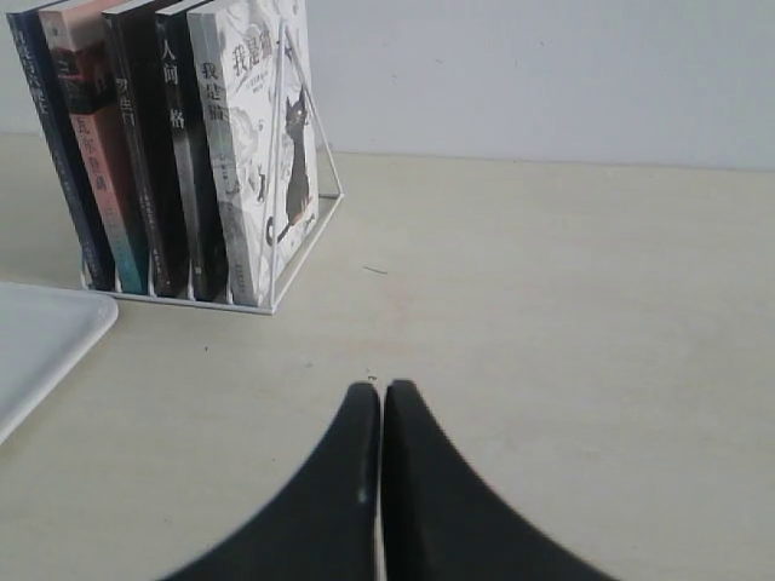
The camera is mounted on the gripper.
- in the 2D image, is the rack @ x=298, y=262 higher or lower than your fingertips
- Higher
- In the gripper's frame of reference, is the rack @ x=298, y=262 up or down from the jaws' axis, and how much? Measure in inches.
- Down by 4.0 in
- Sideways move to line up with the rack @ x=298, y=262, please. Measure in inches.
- Left by 2.7 in
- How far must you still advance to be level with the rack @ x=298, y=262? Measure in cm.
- 37.5 cm
